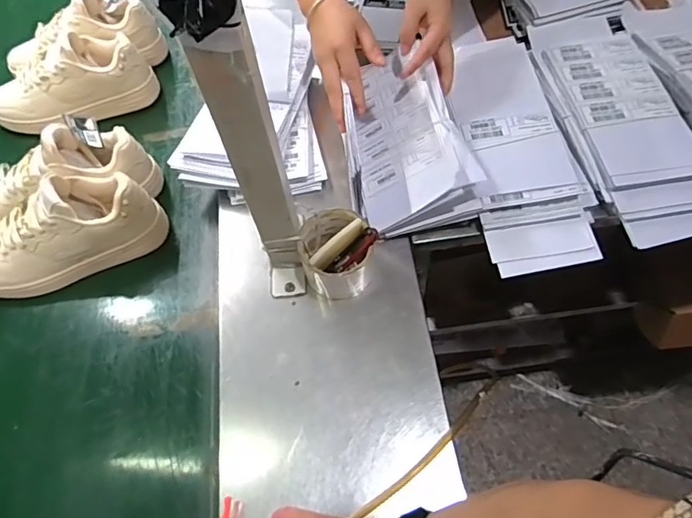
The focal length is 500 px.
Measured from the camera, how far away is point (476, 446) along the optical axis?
1168mm

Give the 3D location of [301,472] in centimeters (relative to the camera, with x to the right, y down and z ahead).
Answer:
(-4.4, 21.1, 49.3)

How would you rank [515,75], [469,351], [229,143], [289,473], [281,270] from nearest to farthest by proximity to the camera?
1. [229,143]
2. [289,473]
3. [281,270]
4. [515,75]
5. [469,351]

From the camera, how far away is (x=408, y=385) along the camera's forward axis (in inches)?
20.88

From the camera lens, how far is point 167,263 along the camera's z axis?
650mm

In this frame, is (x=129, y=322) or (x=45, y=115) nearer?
(x=129, y=322)

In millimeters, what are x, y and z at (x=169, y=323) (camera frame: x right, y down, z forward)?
(-215, 79, 604)

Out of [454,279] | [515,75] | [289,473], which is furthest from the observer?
[454,279]

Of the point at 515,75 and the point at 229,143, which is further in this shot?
the point at 515,75

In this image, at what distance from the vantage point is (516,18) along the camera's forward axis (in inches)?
30.81

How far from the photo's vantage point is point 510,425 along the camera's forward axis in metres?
1.196

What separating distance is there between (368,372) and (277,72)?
0.405m

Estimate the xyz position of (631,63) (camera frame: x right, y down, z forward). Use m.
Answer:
(0.393, -0.270, 0.689)

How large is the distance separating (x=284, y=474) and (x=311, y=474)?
0.086ft

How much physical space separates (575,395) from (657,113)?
78.0 cm

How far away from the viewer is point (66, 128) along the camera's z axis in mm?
624

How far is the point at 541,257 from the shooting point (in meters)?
0.591

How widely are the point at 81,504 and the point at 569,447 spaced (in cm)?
103.1

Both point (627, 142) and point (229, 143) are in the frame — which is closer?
point (229, 143)

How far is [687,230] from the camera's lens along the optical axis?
606mm

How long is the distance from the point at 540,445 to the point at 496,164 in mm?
819

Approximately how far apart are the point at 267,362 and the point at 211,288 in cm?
13.4

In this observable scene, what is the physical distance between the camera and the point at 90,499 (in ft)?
1.687
